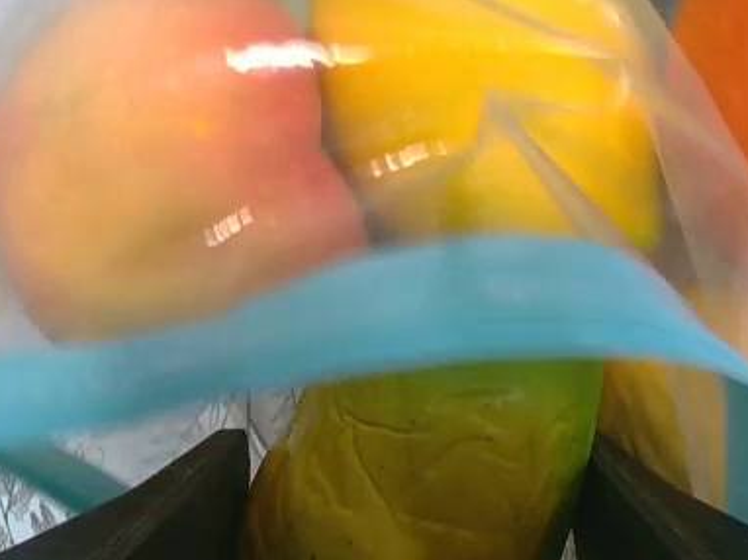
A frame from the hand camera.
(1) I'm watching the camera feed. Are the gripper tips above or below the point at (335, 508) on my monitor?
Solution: In the image, the gripper tips are above the point at (335, 508).
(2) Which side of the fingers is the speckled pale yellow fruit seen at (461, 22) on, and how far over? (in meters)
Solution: For the speckled pale yellow fruit seen at (461, 22): 0.010 meters right.
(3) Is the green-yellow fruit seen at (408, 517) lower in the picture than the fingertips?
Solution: Yes.
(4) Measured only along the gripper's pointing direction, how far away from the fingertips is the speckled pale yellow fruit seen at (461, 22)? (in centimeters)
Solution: Roughly 7.0 centimeters.
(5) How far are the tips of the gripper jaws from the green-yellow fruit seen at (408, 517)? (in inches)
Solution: About 1.3 inches from the green-yellow fruit seen at (408, 517).
